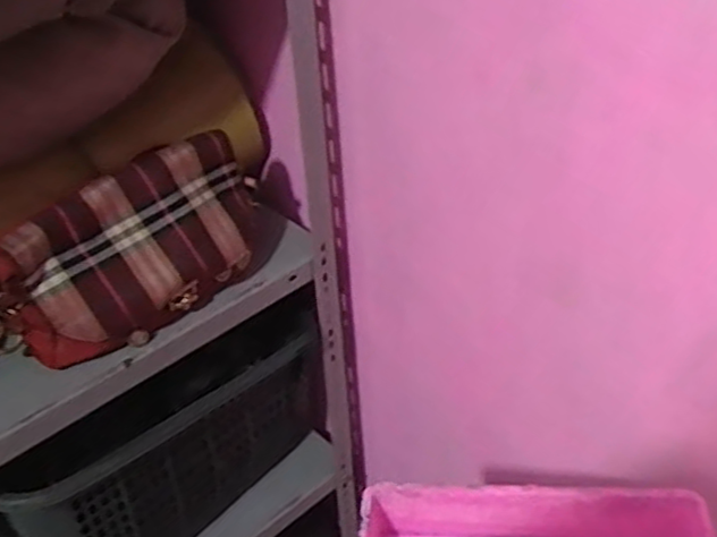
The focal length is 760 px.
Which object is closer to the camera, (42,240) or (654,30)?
(654,30)

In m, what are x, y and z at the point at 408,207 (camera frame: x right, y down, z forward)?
(0.062, -0.075, 0.933)

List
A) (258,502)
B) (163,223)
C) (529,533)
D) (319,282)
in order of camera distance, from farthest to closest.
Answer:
(258,502)
(319,282)
(163,223)
(529,533)

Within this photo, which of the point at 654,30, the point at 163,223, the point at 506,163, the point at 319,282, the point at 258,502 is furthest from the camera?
the point at 258,502

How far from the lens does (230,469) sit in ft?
3.76

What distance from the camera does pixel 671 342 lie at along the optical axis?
0.72m

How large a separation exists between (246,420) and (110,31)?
0.55 meters

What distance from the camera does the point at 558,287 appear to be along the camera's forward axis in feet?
2.66

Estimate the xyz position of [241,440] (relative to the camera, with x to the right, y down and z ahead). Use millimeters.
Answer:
(-171, 250, 1106)

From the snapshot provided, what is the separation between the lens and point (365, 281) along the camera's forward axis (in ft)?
3.55

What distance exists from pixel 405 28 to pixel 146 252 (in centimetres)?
37.3

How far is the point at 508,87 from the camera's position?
715mm

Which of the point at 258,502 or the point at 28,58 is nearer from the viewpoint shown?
the point at 28,58

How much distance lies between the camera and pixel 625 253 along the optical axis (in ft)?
2.35

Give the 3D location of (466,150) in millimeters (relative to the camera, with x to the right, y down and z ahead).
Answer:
(115, -126, 804)

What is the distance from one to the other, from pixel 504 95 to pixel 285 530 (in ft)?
2.65

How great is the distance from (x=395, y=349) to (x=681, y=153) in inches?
22.76

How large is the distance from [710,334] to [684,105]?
220 mm

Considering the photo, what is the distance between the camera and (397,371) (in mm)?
1118

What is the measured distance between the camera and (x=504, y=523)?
661 mm

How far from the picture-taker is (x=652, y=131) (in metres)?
0.62

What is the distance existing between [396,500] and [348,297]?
1.639ft
